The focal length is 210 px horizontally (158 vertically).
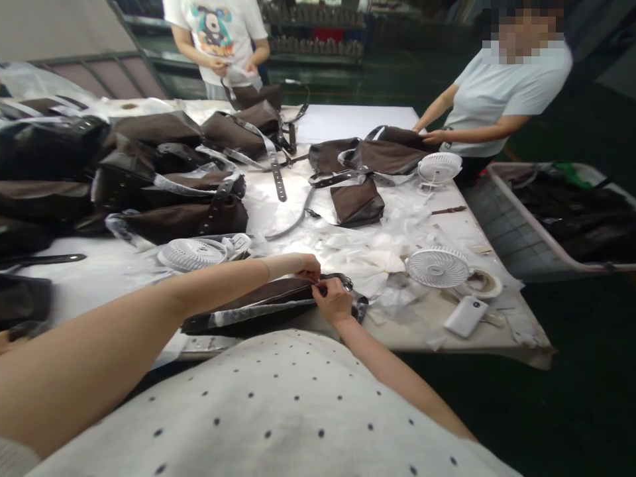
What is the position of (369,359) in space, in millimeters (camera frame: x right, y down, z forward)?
(86, 265, 347)

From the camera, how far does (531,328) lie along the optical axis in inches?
24.40

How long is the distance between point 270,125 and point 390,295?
45.08 inches

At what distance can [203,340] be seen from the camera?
603mm

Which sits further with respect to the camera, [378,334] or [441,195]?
[441,195]

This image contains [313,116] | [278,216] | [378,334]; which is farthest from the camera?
[313,116]

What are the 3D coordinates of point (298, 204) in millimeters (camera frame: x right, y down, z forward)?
(-82, -191, 911)

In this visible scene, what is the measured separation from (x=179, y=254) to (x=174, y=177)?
380mm

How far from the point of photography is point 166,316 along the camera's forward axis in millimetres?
219

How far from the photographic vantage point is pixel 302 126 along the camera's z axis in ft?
4.338

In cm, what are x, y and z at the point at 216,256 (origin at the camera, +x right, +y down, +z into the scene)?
(-30.9, 7.5, 66.4)

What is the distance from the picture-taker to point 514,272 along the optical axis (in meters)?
1.133

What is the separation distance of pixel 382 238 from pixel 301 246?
300mm

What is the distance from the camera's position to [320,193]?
95.6 cm

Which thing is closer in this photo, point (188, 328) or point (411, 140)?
point (188, 328)

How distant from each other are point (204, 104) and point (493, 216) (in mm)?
2048

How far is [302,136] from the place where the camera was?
1.253 m

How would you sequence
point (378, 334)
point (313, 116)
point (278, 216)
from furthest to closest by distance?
point (313, 116) > point (278, 216) > point (378, 334)

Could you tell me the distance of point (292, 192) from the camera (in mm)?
967

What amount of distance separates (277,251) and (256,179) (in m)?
0.536

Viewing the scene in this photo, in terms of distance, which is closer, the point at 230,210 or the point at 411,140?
the point at 230,210

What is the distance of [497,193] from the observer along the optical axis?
1248mm

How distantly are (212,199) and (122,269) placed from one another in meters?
0.413
